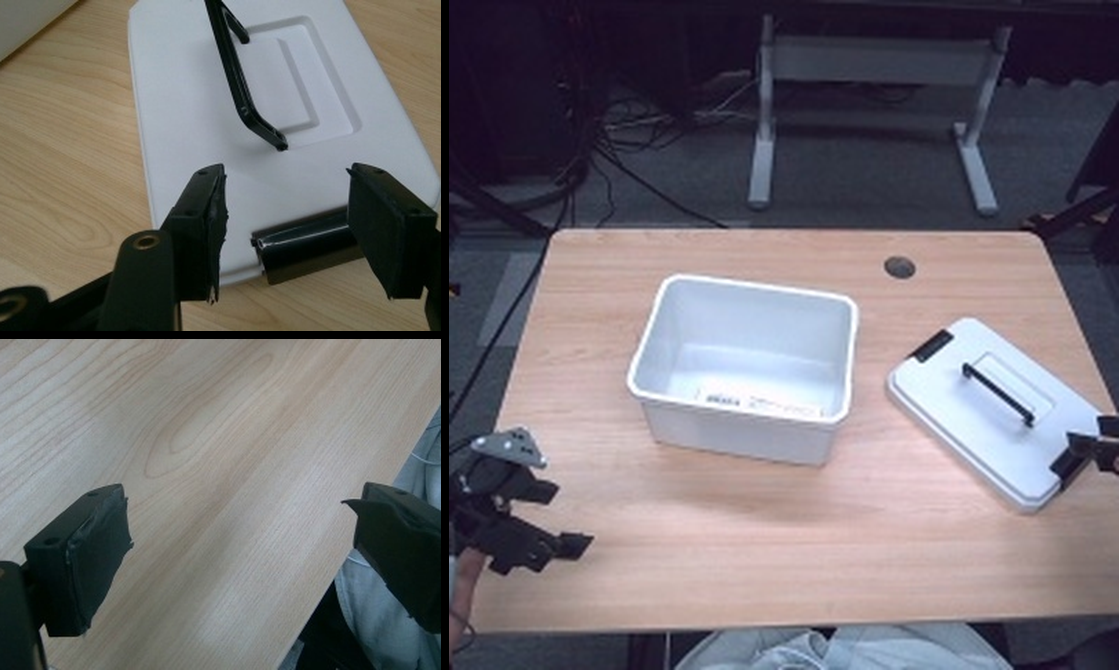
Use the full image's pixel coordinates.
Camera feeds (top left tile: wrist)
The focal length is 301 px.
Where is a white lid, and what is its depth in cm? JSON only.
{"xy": [190, 124], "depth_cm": 19.7}
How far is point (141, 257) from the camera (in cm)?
6.1
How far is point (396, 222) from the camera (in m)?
0.072
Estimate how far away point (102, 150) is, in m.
0.220
